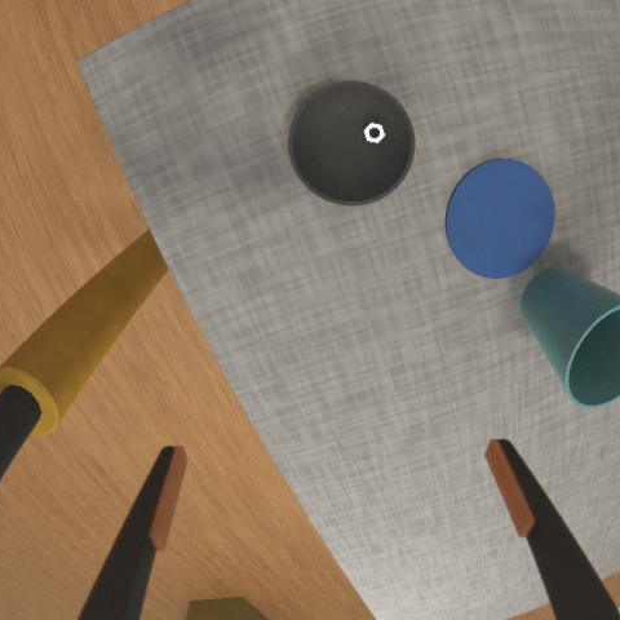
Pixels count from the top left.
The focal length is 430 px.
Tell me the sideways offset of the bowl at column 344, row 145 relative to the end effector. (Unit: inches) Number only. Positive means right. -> 0.8
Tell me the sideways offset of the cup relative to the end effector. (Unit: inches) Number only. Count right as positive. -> 9.8
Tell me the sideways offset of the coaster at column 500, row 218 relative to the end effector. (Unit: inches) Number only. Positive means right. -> 5.9
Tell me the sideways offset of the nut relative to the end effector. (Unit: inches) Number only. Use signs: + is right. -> 1.8
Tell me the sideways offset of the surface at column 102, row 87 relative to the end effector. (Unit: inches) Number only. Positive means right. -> -6.3
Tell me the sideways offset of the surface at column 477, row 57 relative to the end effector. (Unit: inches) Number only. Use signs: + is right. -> 4.7
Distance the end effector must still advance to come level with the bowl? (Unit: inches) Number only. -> 9.2
